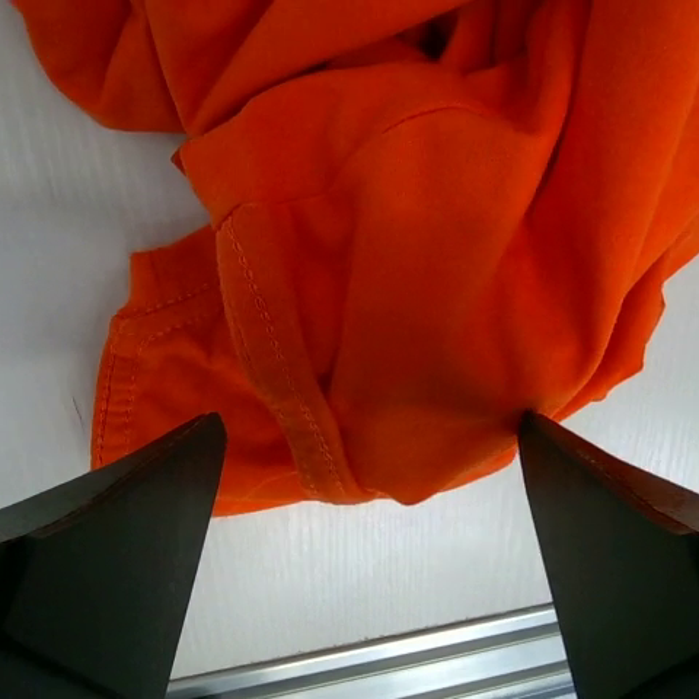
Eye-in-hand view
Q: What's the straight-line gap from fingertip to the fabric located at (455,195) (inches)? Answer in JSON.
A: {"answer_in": 2.5}
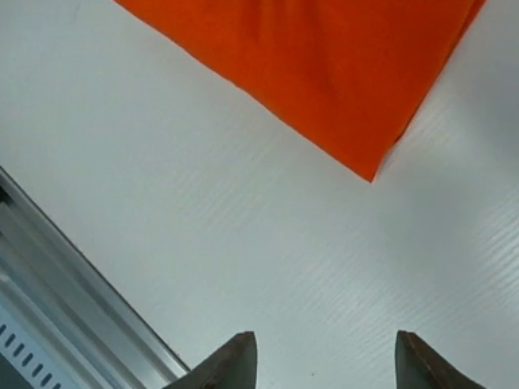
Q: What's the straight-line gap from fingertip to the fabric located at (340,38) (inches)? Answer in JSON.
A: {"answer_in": 8.0}
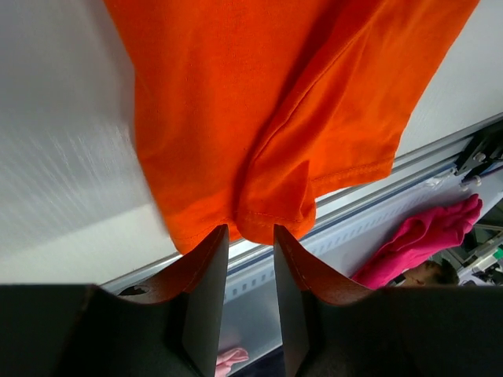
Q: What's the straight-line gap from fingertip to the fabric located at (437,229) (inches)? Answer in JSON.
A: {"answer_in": 15.1}
